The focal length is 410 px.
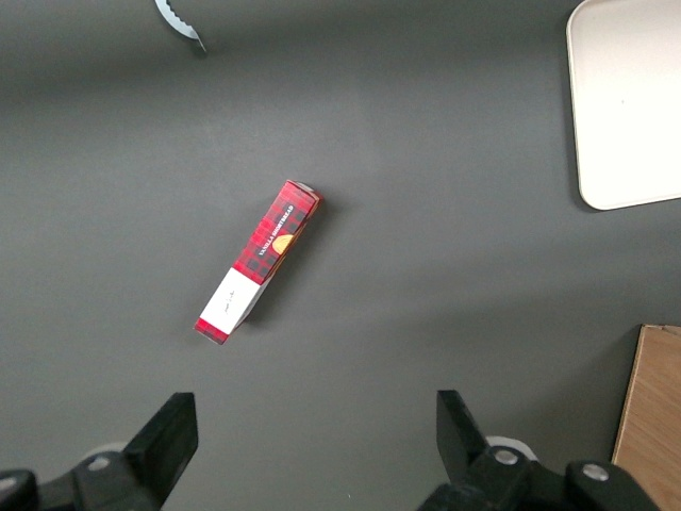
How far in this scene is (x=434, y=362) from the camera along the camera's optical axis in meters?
0.572

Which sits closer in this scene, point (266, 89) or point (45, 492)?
point (45, 492)

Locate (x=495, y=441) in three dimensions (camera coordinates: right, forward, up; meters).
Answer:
(0.213, 0.577, -0.253)

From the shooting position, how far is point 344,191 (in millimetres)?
535

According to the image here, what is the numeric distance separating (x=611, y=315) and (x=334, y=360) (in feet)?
1.252

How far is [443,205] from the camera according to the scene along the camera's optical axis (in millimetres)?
536

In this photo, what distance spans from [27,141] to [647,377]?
863 millimetres

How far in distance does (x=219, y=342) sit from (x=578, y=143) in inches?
20.35

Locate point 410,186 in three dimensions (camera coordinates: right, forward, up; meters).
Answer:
(0.086, 0.533, 0.096)

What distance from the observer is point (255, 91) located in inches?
20.33

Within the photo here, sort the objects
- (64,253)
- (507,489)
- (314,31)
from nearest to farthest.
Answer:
(507,489), (314,31), (64,253)

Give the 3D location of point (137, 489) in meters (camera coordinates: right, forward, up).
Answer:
(-0.045, 0.089, -0.049)

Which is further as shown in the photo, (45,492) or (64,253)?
(64,253)

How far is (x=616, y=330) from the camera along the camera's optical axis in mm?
560

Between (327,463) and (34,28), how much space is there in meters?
0.690

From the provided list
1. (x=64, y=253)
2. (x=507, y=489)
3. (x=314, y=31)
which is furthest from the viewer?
(x=64, y=253)

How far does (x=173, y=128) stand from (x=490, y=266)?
0.449 metres

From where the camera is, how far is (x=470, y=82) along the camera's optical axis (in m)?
0.512

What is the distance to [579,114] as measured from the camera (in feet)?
1.689

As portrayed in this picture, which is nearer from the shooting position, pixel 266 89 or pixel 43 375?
pixel 266 89

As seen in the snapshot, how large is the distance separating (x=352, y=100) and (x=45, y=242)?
0.450 meters

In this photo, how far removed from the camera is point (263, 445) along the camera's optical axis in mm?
598

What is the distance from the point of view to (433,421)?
609mm
